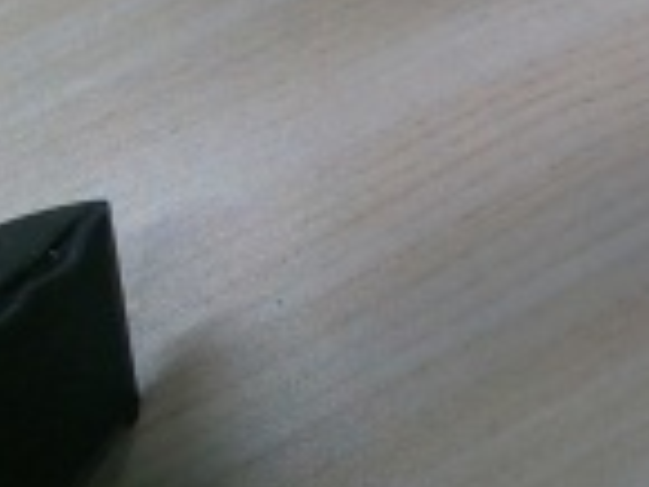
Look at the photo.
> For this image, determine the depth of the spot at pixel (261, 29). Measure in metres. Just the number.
0.126
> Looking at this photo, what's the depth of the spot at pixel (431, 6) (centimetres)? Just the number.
12.3
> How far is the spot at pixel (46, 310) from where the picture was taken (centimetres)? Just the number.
8.1
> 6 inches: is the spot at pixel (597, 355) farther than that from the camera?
Nope.
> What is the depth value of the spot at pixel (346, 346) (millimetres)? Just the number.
109
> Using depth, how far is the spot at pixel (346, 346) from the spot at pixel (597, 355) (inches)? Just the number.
1.1
